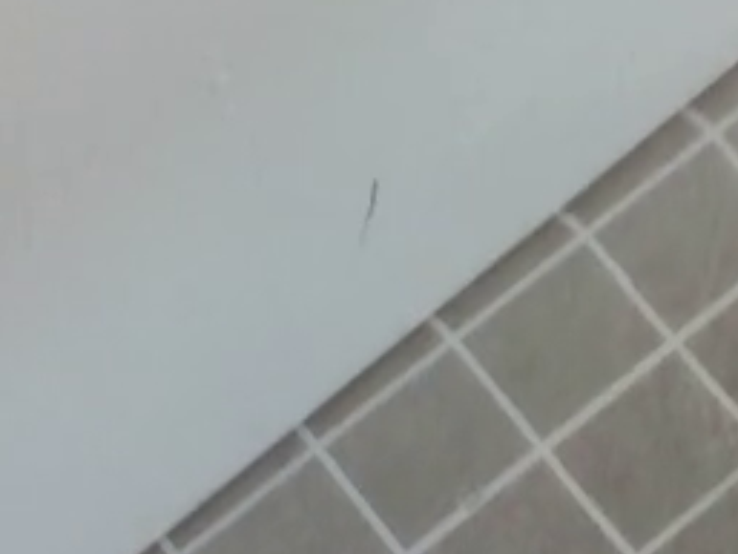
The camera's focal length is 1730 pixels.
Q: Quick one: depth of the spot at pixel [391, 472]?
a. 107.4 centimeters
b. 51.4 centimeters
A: b
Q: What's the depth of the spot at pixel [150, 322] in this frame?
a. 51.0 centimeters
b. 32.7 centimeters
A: a
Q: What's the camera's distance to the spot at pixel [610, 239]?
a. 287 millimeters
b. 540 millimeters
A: b
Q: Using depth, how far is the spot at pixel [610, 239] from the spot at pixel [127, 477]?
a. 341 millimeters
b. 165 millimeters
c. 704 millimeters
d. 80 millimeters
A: b
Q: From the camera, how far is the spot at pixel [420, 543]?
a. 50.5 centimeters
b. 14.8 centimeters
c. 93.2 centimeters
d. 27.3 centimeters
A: a
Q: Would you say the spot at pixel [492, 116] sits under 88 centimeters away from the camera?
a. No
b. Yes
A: b
